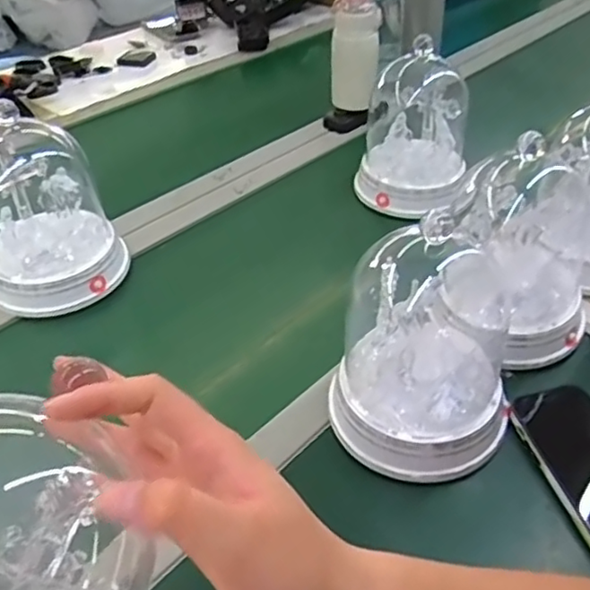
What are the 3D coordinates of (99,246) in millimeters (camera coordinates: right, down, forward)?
(-214, -54, 711)

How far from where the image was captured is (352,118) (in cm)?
98.5

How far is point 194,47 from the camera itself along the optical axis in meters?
1.28

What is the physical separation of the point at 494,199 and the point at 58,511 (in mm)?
480

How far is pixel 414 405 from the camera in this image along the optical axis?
520 millimetres

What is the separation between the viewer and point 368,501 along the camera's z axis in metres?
0.54

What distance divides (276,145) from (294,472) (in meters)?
0.54

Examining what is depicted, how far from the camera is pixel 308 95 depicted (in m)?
1.25

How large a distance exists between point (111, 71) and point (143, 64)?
63 mm

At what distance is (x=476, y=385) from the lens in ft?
1.72

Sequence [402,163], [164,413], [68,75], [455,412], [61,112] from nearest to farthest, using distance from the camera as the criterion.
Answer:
[164,413], [455,412], [402,163], [61,112], [68,75]

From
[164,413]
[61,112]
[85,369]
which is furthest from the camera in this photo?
[61,112]

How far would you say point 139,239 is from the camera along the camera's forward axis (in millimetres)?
785

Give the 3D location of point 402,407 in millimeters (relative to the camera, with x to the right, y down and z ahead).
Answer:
(87, 91, 519)

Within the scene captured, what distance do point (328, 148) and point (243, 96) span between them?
44.5cm

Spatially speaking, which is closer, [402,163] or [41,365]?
[41,365]

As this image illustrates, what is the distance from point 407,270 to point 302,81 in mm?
836

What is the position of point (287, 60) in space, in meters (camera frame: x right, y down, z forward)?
(-0.018, -0.550, 1.478)

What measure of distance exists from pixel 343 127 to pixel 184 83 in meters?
0.39

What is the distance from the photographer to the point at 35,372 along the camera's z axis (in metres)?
0.70

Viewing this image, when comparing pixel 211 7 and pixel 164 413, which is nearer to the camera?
pixel 164 413

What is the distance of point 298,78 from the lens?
1249mm
